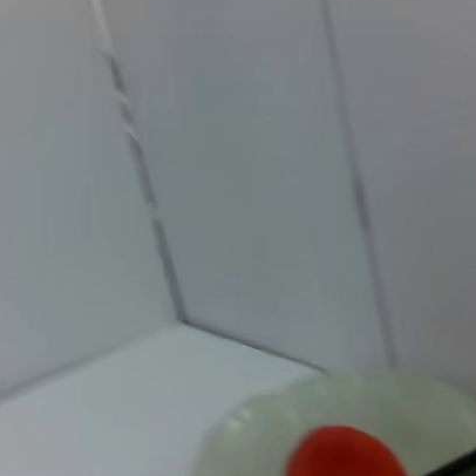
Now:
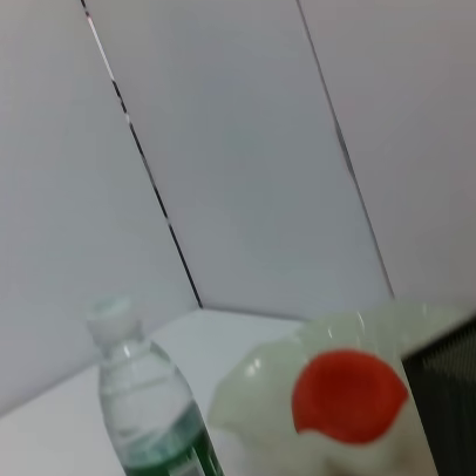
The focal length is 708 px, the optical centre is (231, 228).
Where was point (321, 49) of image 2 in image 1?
[352, 93]
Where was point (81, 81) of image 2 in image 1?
[85, 77]
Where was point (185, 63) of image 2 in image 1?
[200, 78]
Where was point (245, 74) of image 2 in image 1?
[264, 101]
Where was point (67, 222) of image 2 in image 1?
[54, 224]
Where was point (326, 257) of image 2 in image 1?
[327, 302]
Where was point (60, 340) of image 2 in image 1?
[34, 347]
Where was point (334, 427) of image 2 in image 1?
out of view
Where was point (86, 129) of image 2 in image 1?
[84, 128]
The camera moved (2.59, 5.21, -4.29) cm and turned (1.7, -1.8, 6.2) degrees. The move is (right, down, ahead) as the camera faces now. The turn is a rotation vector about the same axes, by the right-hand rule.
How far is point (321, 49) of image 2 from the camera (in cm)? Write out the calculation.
Match in image 1: (352, 93)
Lens distortion: small
Without the rotation = (352, 93) rotated by (-1.7, 1.8, -6.2) degrees = (360, 100)
Disparity in y = 100 − 49 = 51 px
Pixels from centre = 100 − 228 = -128 px
Depth = (focal length × move down − pixels from centre × move ahead) ÷ disparity = (708 × 5.21 − (-128) × (-4.29)) ÷ 51 = (3688.68 − 549.12) ÷ 51 = 3139.56 ÷ 51 = 61.6 cm
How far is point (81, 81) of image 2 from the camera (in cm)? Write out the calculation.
Match in image 1: (85, 77)
Lens distortion: small
Without the rotation = (85, 77) rotated by (-1.7, 1.8, -6.2) degrees = (95, 115)
Disparity in y = 115 − 81 = 34 px
Pixels from centre = 115 − 228 = -113 px
Depth = (focal length × move down − pixels from centre × move ahead) ÷ disparity = (708 × 5.21 − (-113) × (-4.29)) ÷ 34 = (3688.68 − 484.77) ÷ 34 = 3203.91 ÷ 34 = 94.2 cm
